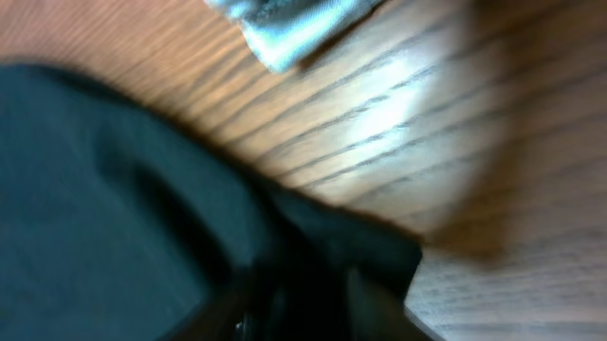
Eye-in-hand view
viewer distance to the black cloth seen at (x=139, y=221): 14 cm
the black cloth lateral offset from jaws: 8 cm left
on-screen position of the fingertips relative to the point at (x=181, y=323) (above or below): above
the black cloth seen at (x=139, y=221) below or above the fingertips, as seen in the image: above
